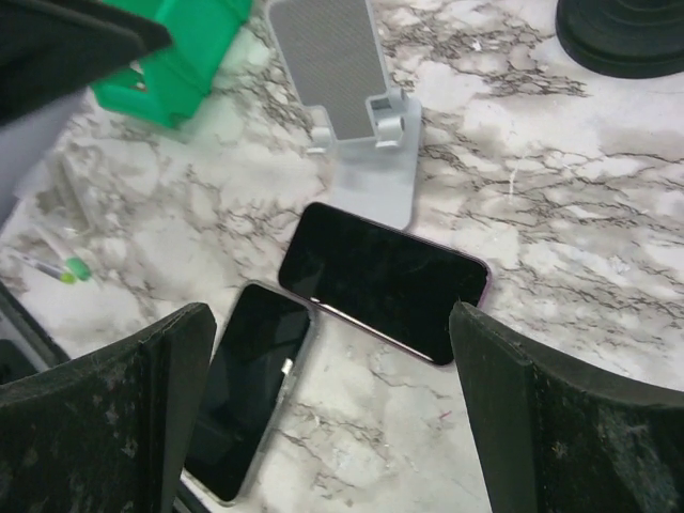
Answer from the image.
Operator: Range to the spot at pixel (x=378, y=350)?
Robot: It's 28.2 centimeters away.
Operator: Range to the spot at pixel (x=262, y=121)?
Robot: It's 38.8 centimeters away.
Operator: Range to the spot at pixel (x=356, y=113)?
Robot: It's 27.2 centimeters away.
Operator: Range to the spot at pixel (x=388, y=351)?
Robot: It's 27.9 centimeters away.
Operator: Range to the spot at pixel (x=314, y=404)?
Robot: It's 28.9 centimeters away.
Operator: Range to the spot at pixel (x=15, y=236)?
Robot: It's 50.1 centimeters away.
